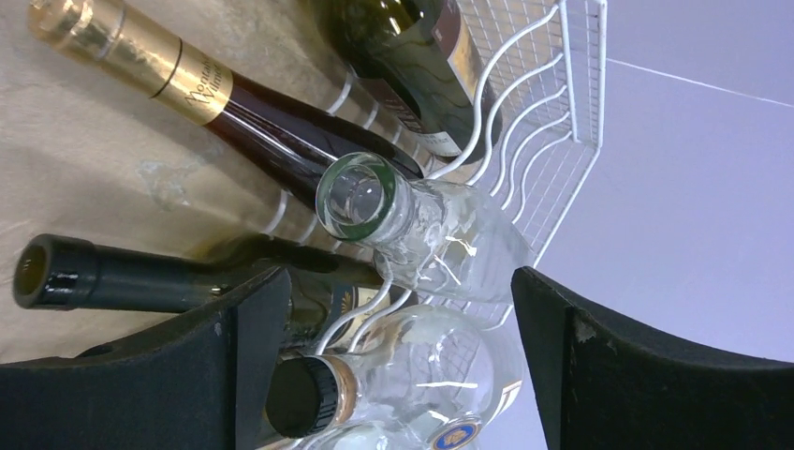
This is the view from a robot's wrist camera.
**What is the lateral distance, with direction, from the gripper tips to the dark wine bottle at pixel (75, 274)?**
12.7cm left

